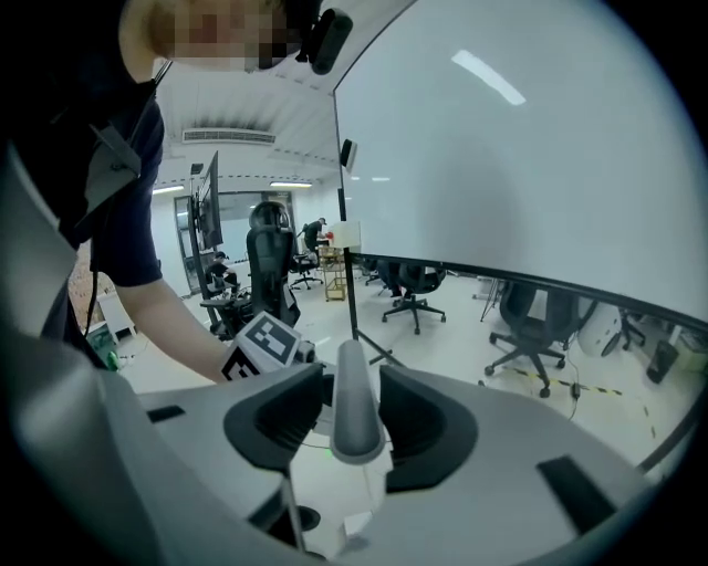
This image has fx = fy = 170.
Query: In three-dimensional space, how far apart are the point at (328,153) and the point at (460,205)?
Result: 14.0 feet
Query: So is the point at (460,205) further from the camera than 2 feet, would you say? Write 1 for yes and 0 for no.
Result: 0
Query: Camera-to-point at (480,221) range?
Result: 0.9 feet
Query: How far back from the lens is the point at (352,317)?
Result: 3.0 feet
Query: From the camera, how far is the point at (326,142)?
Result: 9.4 feet
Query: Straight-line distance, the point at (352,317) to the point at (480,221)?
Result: 2.5 feet
